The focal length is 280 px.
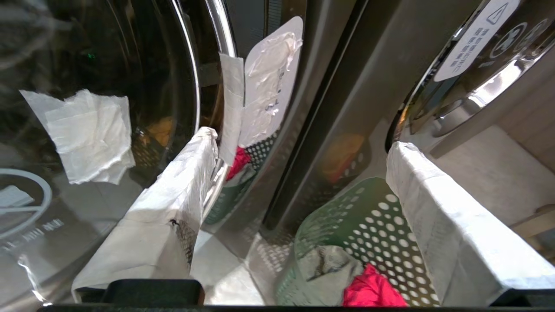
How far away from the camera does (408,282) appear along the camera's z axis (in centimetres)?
58.4

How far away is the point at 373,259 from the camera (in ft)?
2.09

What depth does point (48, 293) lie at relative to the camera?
25.4 centimetres

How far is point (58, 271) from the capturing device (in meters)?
0.25

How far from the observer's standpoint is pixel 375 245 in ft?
2.03

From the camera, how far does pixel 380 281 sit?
61.1 cm

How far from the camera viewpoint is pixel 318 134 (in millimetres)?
311
